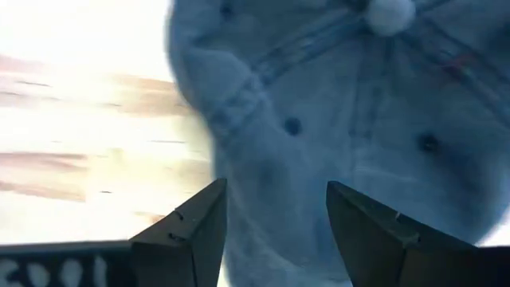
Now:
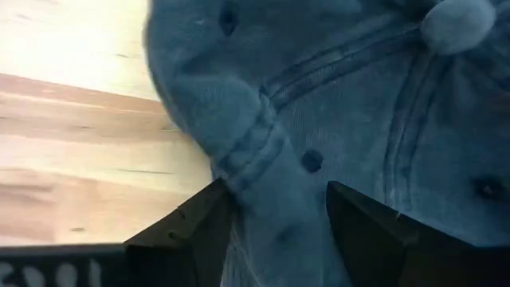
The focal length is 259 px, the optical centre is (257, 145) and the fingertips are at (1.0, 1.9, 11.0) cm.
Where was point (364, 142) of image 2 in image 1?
[334, 111]
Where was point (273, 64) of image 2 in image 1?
[260, 48]
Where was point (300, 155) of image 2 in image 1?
[282, 120]
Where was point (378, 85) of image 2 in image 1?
[342, 65]
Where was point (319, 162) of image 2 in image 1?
[298, 126]
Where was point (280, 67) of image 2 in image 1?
[266, 50]
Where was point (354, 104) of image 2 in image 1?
[325, 80]
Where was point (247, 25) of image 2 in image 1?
[241, 18]
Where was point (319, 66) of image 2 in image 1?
[296, 50]
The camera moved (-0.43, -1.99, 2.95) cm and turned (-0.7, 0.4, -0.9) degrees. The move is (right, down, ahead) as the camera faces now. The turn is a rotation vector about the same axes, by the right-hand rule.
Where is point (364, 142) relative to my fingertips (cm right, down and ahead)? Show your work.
Match in image 1: (334, 111)
Lens distortion: small
Without the rotation = (334, 111) rotated by (0.7, -0.4, 0.9) degrees = (333, 109)
Disparity in y = 109 - 142 = -33 px
Pixels from centre = 109 - 145 = -36 px
Depth = (focal length * move down - pixels from centre * move ahead) / disparity = (259 * (-1.99) - (-36) * 2.95) / (-33) = (-515.41 - (-106.2)) / (-33) = -409.21 / (-33) = 12.4 cm
Right of the camera = (x - centre x) * depth / focal length = (364 - 257) * 12.4 / 259 = 5.1 cm
Down from the camera = (y - centre y) * depth / focal length = (142 - 145) * 12.4 / 259 = -0.1 cm
Offset = (right, down, depth) - fingertips = (5.1, -0.1, 12.4) - (1.0, 1.9, 11.0) = (4.1, -2.0, 1.4) cm
Is that point where the fingertips would close? no
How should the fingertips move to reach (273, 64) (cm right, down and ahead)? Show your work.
Match in image 1: (260, 48)
Lens distortion: small
Without the rotation = (260, 48) rotated by (0.7, -0.4, 0.9) degrees = (260, 44)
Disparity in y = 44 - 64 = -20 px
Pixels from centre = 44 - 145 = -101 px
Depth = (focal length * move down - pixels from centre * move ahead) / disparity = (259 * (-1.99) - (-101) * 2.95) / (-20) = (-515.41 - (-297.95)) / (-20) = -217.46 / (-20) = 10.9 cm
Right of the camera = (x - centre x) * depth / focal length = (273 - 257) * 10.9 / 259 = 0.7 cm
Down from the camera = (y - centre y) * depth / focal length = (64 - 145) * 10.9 / 259 = -3.4 cm
Offset = (right, down, depth) - fingertips = (0.7, -3.4, 10.9) - (1.0, 1.9, 11.0) = (-0.3, -5.3, -0.1) cm
Is that point where the fingertips would close? no
